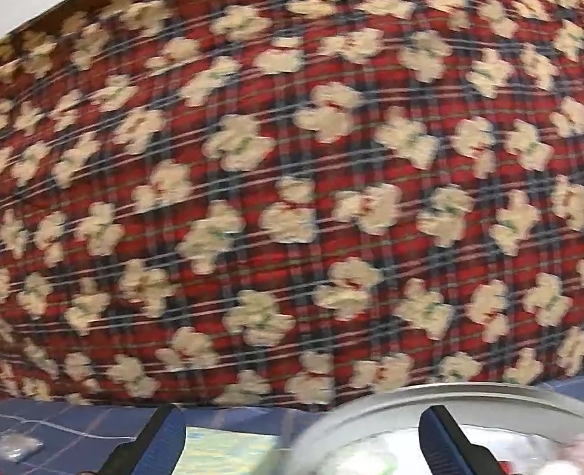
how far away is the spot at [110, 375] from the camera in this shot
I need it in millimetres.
The range from the camera to the spot at [110, 375] is 426 millimetres.
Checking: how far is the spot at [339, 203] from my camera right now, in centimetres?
The distance from the camera to the spot at [339, 203] is 40.3 centimetres.
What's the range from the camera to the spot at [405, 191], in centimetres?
The spot at [405, 191] sits 40.0 centimetres from the camera.
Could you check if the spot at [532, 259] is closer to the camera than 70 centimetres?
Yes
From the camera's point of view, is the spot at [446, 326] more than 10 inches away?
Yes
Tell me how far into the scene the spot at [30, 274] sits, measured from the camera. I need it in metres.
Measured from the camera, the spot at [30, 274] is 0.430 metres away.
